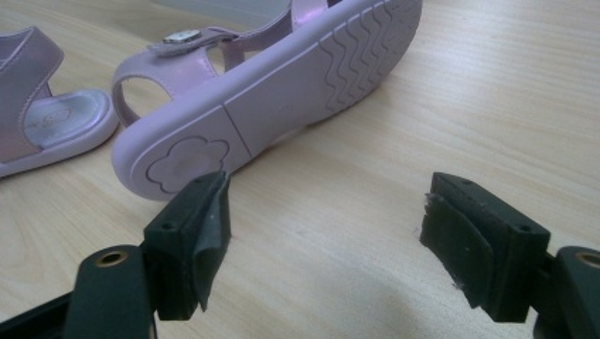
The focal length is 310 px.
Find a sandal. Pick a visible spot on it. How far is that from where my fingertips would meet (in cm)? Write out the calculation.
Where the fingertips would meet: pixel (323, 187), depth ≈ 11.2 cm
Sandal: pixel (53, 126), depth ≈ 18.6 cm
Forward = object depth − fingertip depth = 18.6 − 11.2 = 7.4 cm
Right of the fingertips ≈ -15.9 cm
Down from the fingertips ≈ -3.3 cm
Straight-line distance = √(forward² + right² + down²) = √(7.4² + (-15.9)² + (-3.3)²) = 17.8 cm
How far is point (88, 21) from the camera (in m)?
0.299
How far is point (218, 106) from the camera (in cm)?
12.6
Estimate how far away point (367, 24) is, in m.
0.141
